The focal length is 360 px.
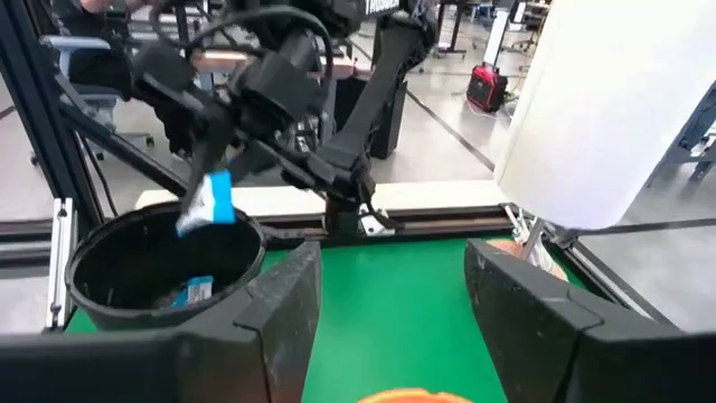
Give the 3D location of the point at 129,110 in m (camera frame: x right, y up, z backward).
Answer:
(-1.893, 0.748, -3.013)

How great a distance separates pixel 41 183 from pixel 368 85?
7.623 ft

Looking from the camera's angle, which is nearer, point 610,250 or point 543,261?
point 543,261

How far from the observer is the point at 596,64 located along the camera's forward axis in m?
0.326

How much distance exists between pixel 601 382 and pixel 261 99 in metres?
0.271

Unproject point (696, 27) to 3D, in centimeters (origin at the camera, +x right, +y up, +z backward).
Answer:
(27.4, 13.9, -29.1)

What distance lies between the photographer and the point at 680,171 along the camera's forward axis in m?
3.051

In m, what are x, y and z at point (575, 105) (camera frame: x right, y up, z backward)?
(0.213, 0.091, -0.350)

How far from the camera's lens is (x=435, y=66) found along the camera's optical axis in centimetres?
503.4

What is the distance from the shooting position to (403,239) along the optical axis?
610 mm

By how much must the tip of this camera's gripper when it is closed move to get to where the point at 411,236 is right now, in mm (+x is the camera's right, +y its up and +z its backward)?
(82, -43, -502)

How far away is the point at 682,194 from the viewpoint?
272.6cm

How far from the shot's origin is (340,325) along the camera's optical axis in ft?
1.513

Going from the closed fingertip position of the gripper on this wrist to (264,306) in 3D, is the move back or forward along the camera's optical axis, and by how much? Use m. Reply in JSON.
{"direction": "back", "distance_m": 0.043}

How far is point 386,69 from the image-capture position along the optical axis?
21.19 inches

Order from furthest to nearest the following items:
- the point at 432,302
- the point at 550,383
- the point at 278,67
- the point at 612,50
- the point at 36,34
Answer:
the point at 432,302, the point at 36,34, the point at 612,50, the point at 278,67, the point at 550,383

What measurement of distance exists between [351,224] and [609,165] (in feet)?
1.141

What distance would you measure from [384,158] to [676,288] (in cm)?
183.5

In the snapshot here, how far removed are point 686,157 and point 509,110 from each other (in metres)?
1.512

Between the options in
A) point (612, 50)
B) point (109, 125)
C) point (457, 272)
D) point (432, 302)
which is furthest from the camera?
point (457, 272)

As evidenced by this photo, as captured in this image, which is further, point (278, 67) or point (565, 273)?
point (565, 273)

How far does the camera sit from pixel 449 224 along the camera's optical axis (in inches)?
25.56

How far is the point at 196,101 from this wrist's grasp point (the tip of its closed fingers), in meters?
0.243

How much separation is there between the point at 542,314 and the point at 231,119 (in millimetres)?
275

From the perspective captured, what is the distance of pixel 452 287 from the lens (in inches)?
21.06

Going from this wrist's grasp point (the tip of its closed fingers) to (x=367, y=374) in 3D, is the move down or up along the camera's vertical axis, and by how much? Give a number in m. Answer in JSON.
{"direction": "down", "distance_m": 0.178}

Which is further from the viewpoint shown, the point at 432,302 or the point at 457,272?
the point at 457,272
